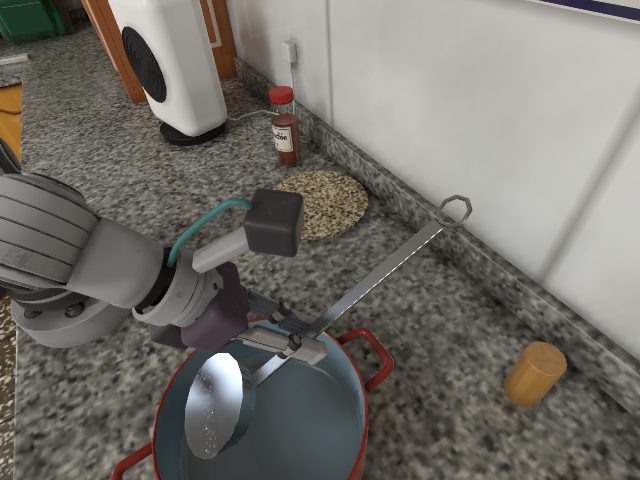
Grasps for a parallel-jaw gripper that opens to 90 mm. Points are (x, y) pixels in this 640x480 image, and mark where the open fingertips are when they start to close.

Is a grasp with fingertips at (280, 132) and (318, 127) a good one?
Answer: No

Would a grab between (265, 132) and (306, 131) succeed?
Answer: Yes

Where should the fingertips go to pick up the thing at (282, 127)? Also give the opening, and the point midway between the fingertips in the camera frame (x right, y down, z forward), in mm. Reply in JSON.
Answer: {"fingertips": [[268, 134], [303, 129]], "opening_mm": 76, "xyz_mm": [-72, -230, 790]}

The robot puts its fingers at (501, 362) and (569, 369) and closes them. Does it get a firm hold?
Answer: Yes

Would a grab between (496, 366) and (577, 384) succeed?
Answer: Yes

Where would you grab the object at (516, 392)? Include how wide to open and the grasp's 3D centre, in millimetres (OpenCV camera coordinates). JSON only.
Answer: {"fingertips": [[509, 352], [564, 391]], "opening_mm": 62, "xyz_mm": [239, 146, 412]}

